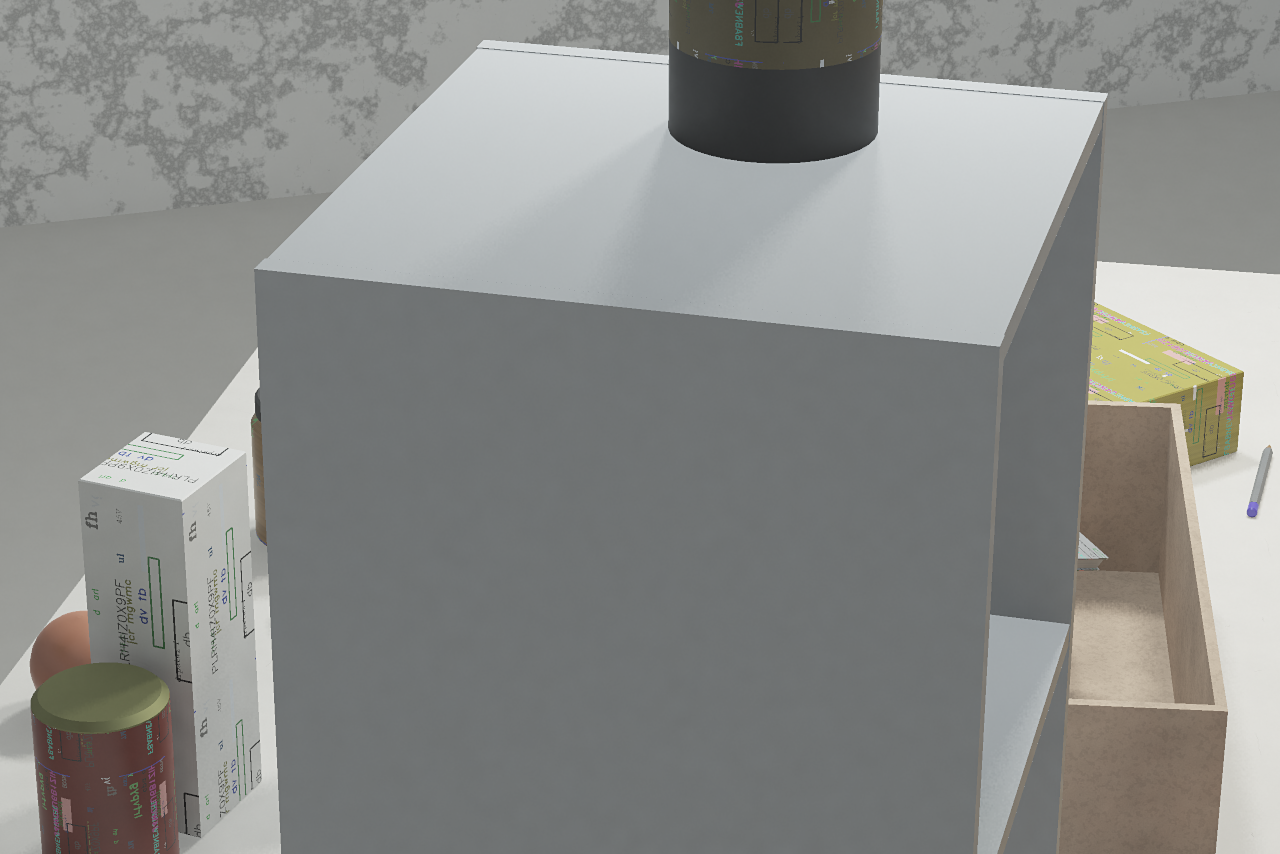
(1) depth of the box at column 180, row 605
Give it in meters.
Solution: about 1.81 m
(2) Which is nearer to the camera, would you say: the pencil at column 1259, row 482 or point column 302, row 210?
Solution: the pencil at column 1259, row 482
(3) What's the depth of point column 97, row 674 in this frame in meters?
Solution: about 1.81 m
(4) I'd like the distance from the camera to point column 50, row 722. Give it in meters.
Solution: about 1.77 m
(5) Which one is less deep in the scene, point column 338, row 268 or point column 110, row 739?
Solution: point column 338, row 268
(6) Could you tell me how far apart the pencil at column 1259, row 482 and point column 114, row 821 really are in meters?
Solution: about 0.88 m
(7) Check whether the distance from the camera to point column 141, row 629 is below 4 m. (Y/N)
Solution: Y
(8) Estimate depth: point column 114, row 821. Give it in meters.
Solution: about 1.79 m
